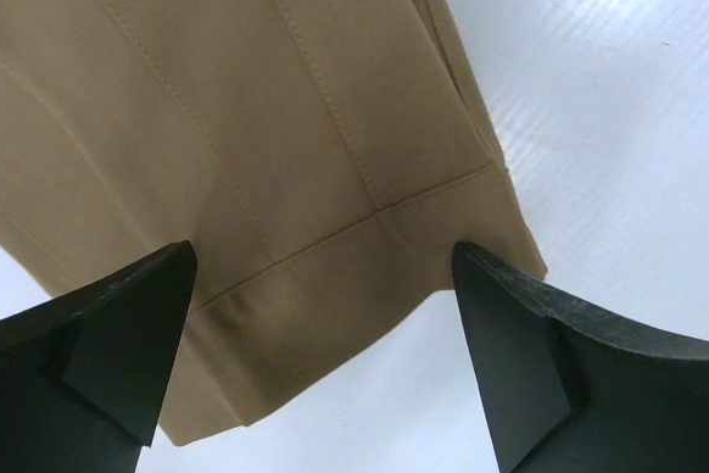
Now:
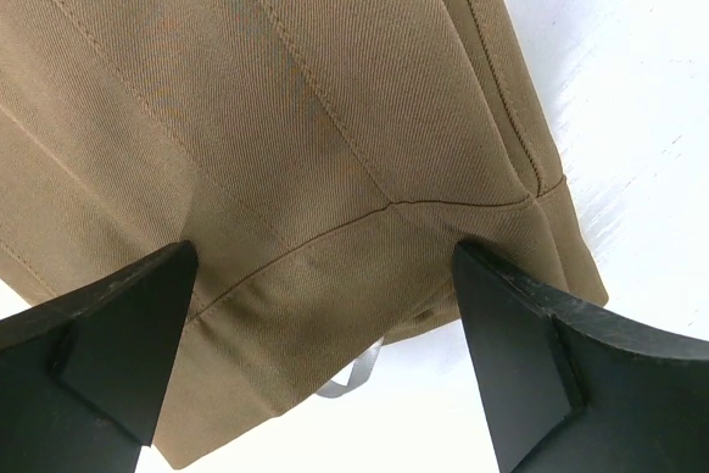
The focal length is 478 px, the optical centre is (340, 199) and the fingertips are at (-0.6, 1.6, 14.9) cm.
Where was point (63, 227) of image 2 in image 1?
[84, 222]
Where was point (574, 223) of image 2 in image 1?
[518, 202]
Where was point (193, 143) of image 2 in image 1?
[217, 140]
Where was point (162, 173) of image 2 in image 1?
[181, 171]
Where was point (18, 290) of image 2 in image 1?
[40, 279]
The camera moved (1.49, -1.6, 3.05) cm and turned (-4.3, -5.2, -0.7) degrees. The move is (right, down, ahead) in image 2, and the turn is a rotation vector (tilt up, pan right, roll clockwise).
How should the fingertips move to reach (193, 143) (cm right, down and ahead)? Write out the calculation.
Same point in image 1: (217, 140)
Lens distortion: small
Corrected for the turn = (217, 140) rotated by (4.3, 5.2, 0.7) degrees = (262, 103)
Shift in x = 262 − 193 = 69 px
Pixels from centre = 262 − 340 = -78 px
Depth = (focal length × move right − pixels from centre × move ahead) / shift = (478 × 1.49 − (-78) × 3.05) / 69 = (712.22 − (-237.9)) / 69 = 950.12 / 69 = 13.8 cm
Right of the camera = (x − centre x) × depth / focal length = (193 − 340) × 13.8 / 478 = -4.2 cm
Down from the camera = (y − centre y) × depth / focal length = (143 − 199) × 13.8 / 478 = -1.6 cm
Offset = (right, down, depth) − fingertips = (-4.2, -1.6, 13.8) − (-0.6, 1.6, 14.9) = (-3.6, -3.2, -1.1) cm
Between the fingers? no
